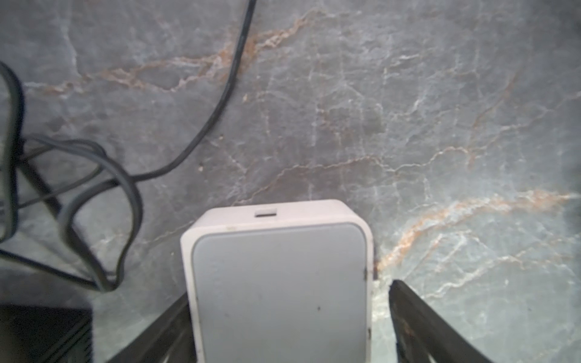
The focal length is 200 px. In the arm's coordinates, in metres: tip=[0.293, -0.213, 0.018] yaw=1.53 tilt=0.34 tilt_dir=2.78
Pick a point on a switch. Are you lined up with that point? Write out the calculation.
Switch: pixel (280, 283)
Going straight down, the gripper lands at: (292, 296)
Gap right in the image ≈ -0.007 m
Gap up in the image ≈ 0.018 m
Image right, in the arm's axes = (cos(yaw), sin(yaw)) = (cos(1.53), sin(1.53)) = (0.041, 0.999)
Image up, in the arm's axes = (-sin(yaw), cos(yaw)) = (-0.999, 0.041)
Move = gap right × image right + gap up × image up = -0.007 × (0.041, 0.999) + 0.018 × (-0.999, 0.041) = (-0.018, -0.006) m
Target = tip + move = (0.293, -0.213) + (-0.018, -0.006) = (0.275, -0.219) m
Length of the move = √((-0.018)² + (-0.006)²) = 0.019 m
Lined up (within 0.02 m)? 0.019 < 0.02, so yes
